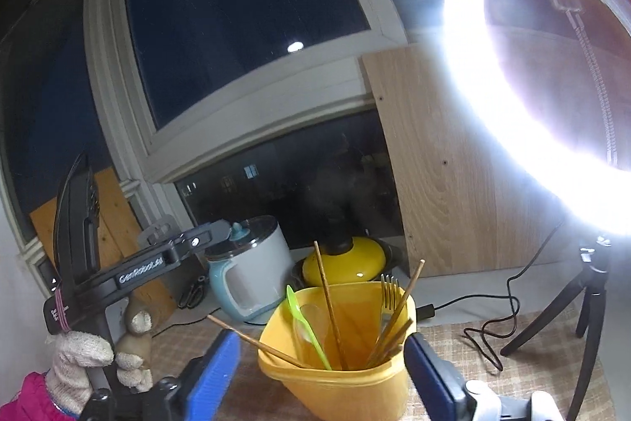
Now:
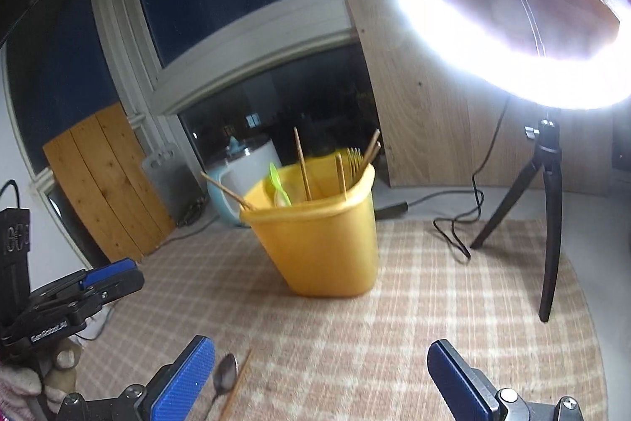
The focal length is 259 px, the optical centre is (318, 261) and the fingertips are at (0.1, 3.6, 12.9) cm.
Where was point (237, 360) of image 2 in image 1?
out of view
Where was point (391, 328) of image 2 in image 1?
out of view
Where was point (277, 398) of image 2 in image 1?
out of view
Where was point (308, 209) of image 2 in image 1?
[347, 376]
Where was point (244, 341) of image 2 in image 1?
out of view
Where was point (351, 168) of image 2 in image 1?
[384, 297]
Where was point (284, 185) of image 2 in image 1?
[303, 310]
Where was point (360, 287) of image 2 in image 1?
[392, 417]
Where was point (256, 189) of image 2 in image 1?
[273, 319]
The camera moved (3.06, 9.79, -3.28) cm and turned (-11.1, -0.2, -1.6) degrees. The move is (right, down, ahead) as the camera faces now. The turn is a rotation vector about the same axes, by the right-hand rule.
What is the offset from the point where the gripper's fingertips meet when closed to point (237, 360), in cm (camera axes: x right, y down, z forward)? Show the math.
In image 1: out of view, so can't triangulate
Estimated depth: about 29.2 cm
Right of the camera: about -9.9 cm
Down from the camera: about 12.1 cm
From the fingertips = (right, down, depth) - fingertips = (-9.9, 12.1, 29.2) - (0.1, 3.6, 12.9) = (-10.0, 8.5, 16.3) cm
Between the fingers? no
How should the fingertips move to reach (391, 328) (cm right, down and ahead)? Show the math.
In image 1: out of view, so can't triangulate
Estimated depth: about 26.9 cm
Right of the camera: about 7.9 cm
Down from the camera: about 7.3 cm
From the fingertips = (right, down, depth) - fingertips = (7.9, 7.3, 26.9) - (0.1, 3.6, 12.9) = (7.8, 3.7, 14.0) cm
Between the fingers? no
